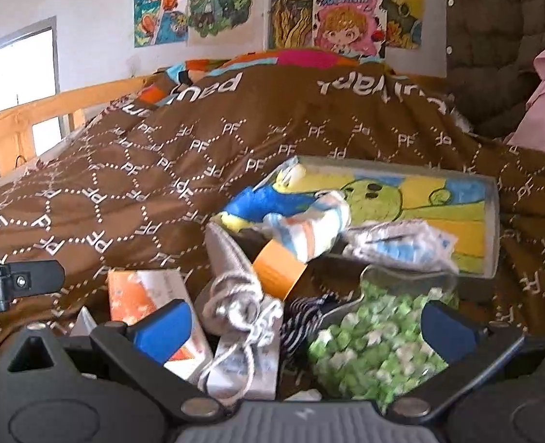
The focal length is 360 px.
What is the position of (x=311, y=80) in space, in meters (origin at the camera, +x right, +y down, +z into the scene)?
(0.083, -0.317, 0.765)

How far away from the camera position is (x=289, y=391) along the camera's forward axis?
26.7 cm

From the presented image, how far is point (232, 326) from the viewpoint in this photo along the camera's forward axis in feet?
0.851

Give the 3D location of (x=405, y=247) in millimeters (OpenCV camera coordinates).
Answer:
(139, 27, 360)

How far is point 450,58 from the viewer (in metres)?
0.795

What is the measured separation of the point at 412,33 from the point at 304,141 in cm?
70.7

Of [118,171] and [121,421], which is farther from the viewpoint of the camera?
[118,171]

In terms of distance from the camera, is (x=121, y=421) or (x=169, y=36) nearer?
(x=121, y=421)

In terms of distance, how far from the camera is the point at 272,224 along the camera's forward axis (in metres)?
0.420

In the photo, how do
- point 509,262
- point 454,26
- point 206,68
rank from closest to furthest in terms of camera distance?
point 509,262, point 454,26, point 206,68

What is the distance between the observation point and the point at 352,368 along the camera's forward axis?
24.3 centimetres

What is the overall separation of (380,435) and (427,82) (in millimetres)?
1194

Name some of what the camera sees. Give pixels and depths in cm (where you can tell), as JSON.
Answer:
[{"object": "open grey box", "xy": [491, 218]}, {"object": "striped sock", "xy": [312, 233], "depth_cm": 37.2}, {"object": "brown quilted jacket", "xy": [506, 14], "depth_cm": 58.8}, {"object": "orange tape roll", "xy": [278, 272], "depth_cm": 30.0}, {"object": "green-white patterned cloth", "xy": [370, 345], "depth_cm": 25.1}, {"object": "grey drawstring pouch", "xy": [232, 267], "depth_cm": 29.1}]

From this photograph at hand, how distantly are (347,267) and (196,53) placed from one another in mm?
1137

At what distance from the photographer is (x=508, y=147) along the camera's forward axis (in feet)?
1.659

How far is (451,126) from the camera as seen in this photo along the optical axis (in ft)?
1.931

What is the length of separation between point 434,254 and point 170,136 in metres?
0.573

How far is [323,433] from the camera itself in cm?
5.0
